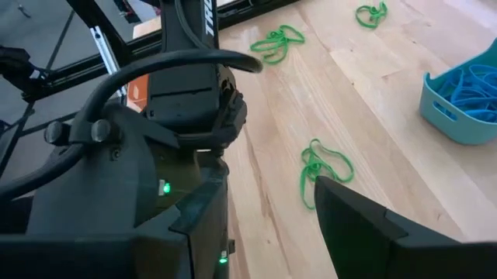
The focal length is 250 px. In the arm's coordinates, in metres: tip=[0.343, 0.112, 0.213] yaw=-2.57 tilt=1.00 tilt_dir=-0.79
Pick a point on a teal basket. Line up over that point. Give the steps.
Teal basket: at (470, 131)
Where the gripper would land: (319, 264)
Offset right in the image ≈ 0.191 m
Offset up in the image ≈ 0.125 m
Image right, in the arm's axes = (cos(yaw), sin(yaw)) = (cos(-2.57), sin(-2.57)) = (-0.841, -0.541)
Image up, in the arm's axes = (-sin(yaw), cos(yaw)) = (0.541, -0.841)
Move = offset right * image right + offset up * image up = 0.191 * (-0.841, -0.541) + 0.125 * (0.541, -0.841) = (-0.093, -0.208) m
Target = tip + move = (0.343, 0.112) + (-0.093, -0.208) = (0.250, -0.096) m
Distance to move = sqrt((-0.093)^2 + (-0.208)^2) = 0.228 m
Already lined up (within 0.02 m)? 0.228 >= 0.02, so no
